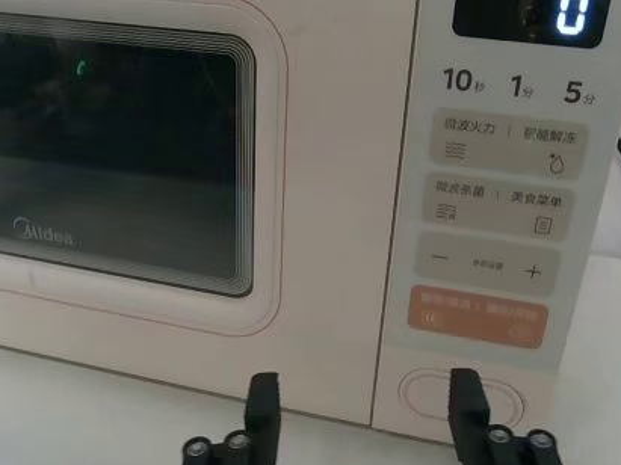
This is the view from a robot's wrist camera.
Q1. How much distance separates the camera from pixel (541, 310), in meters? Round it. Tell me briefly.
A1. Roughly 0.25 m.

Q2. does pixel (583, 24) sit closer to the lens than pixel (111, 26) does
A2. Yes

Q3. Say how far pixel (541, 310) is from the cream oval button at pixel (429, 396). (in meters) Round it. Tell me briefly.
A3. 0.07 m

